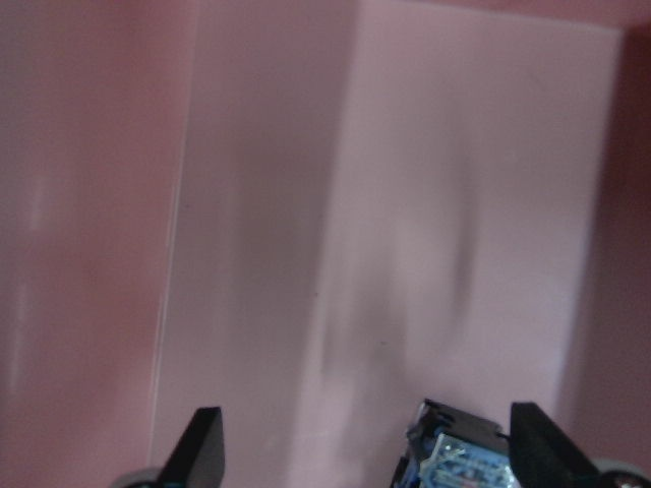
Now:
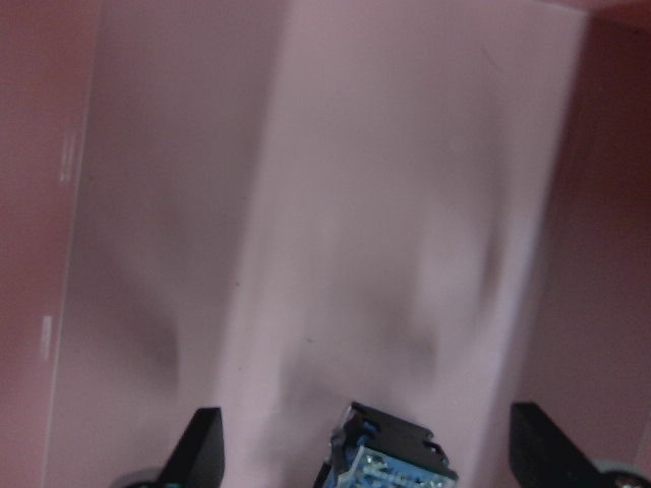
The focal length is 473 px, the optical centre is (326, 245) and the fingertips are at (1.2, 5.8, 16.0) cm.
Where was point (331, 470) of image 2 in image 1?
[410, 461]
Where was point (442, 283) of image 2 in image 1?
[503, 284]
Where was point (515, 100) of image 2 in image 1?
[560, 113]
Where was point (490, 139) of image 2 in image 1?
[539, 150]
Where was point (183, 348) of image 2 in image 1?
[268, 356]
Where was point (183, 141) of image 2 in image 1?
[265, 168]
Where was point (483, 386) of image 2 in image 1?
[547, 382]
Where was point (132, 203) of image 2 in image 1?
[222, 227]
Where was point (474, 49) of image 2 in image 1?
[520, 70]
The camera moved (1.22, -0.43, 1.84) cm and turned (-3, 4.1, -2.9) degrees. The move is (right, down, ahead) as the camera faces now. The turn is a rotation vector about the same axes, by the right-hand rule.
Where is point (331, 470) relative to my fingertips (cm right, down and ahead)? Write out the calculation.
In image 1: (410, 461)
Lens distortion: small
Without the rotation = (410, 461) rotated by (3, -4.1, 2.9) degrees = (364, 433)
Shift in y = 433 − 470 = -37 px
Pixels from centre = 433 − 245 = 188 px
Depth = (focal length × move down − pixels from centre × move ahead) / shift = (473 × (-0.43) − 188 × 1.84) / (-37) = (-203.39 − 345.92) / (-37) = -549.31 / (-37) = 14.8 cm
Right of the camera = (x − centre x) × depth / focal length = (331 − 326) × 14.8 / 473 = 0.2 cm
Down from the camera = (y − centre y) × depth / focal length = (470 − 245) × 14.8 / 473 = 7.0 cm
From the fingertips = (right, down, depth) − fingertips = (0.2, 7.0, 14.8) − (1.2, 5.8, 16.0) = (-1.0, 1.2, -1.2) cm
Is that point where the fingertips would close? maybe
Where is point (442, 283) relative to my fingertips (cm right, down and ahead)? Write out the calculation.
In image 1: (503, 284)
Lens distortion: small
Without the rotation = (503, 284) rotated by (3, -4.1, 2.9) degrees = (463, 266)
Shift in x = 463 − 442 = 21 px
Pixels from centre = 463 − 326 = 137 px
Depth = (focal length × move right − pixels from centre × move ahead) / shift = (473 × 1.22 − 137 × 1.84) / 21 = (577.06 − 252.08) / 21 = 324.98 / 21 = 15.5 cm
Right of the camera = (x − centre x) × depth / focal length = (442 − 326) × 15.5 / 473 = 3.8 cm
Down from the camera = (y − centre y) × depth / focal length = (283 − 245) × 15.5 / 473 = 1.2 cm
From the fingertips = (right, down, depth) − fingertips = (3.8, 1.2, 15.5) − (1.2, 5.8, 16.0) = (2.6, -4.6, -0.5) cm
Is that point where the fingertips would close? no
